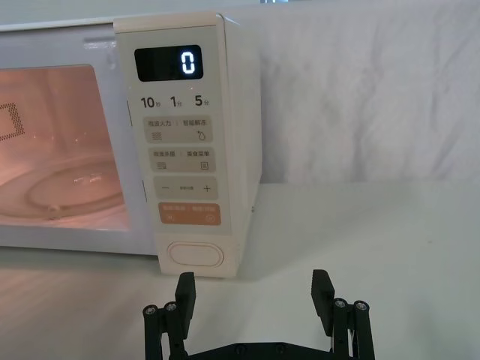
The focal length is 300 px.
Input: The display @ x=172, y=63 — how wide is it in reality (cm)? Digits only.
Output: 2.2
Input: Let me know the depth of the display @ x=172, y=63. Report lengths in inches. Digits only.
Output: 8.6
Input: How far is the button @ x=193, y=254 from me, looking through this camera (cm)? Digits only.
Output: 29.0
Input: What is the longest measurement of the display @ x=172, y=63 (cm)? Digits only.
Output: 5.1
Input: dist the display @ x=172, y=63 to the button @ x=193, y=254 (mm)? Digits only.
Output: 175
